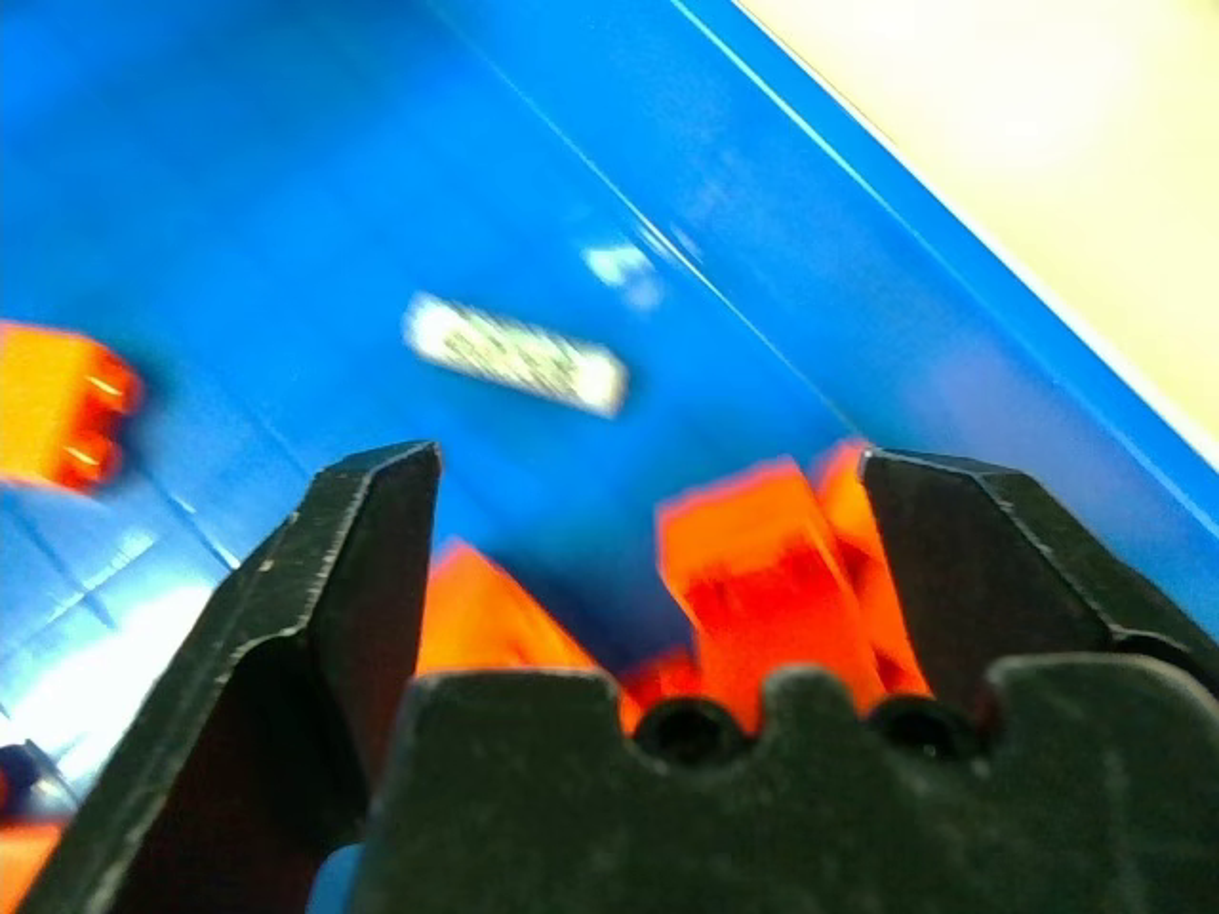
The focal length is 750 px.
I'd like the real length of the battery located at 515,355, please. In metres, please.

0.053 metres

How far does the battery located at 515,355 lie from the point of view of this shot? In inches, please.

6.6 inches

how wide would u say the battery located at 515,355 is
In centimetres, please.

1.6 centimetres

